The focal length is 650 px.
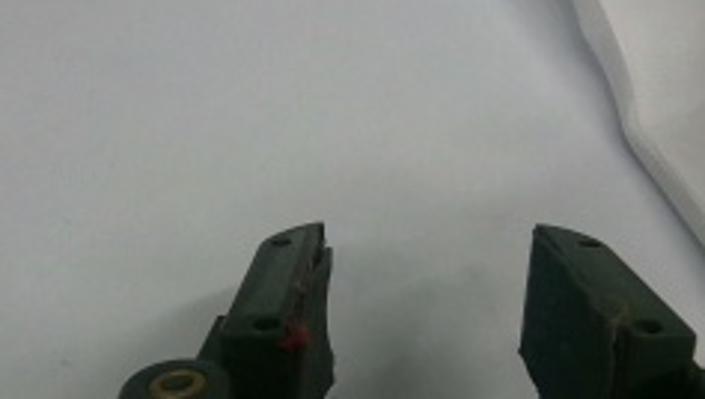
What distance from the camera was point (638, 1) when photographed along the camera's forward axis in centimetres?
16.4

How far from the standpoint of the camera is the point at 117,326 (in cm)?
13.2

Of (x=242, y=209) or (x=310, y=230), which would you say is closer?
(x=310, y=230)

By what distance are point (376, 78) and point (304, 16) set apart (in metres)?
0.03

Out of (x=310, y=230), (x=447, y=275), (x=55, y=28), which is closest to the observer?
(x=310, y=230)

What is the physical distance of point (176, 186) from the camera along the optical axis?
0.15 metres

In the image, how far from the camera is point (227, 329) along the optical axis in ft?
0.25

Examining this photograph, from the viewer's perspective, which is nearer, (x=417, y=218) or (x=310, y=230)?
(x=310, y=230)

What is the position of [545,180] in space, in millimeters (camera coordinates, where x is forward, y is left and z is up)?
(147, -44, 4)

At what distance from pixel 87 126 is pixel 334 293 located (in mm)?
73

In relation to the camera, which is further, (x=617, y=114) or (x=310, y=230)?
(x=617, y=114)

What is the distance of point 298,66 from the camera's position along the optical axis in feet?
0.54

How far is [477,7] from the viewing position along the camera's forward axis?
0.17 meters

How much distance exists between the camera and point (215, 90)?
16.1 cm

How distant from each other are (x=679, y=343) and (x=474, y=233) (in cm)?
7.2

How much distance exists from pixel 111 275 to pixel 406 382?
6.6 cm

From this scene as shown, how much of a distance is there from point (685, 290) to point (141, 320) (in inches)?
4.50

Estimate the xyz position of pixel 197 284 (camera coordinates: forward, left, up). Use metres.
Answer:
(0.137, 0.033, -0.018)

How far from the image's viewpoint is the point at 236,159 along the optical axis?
152 millimetres

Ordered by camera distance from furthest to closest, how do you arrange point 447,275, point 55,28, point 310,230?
point 55,28 → point 447,275 → point 310,230

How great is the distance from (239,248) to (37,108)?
0.211 ft

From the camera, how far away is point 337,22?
17.1 cm

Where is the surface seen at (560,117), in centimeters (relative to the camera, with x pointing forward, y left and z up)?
(15.5, -5.0, 1.9)
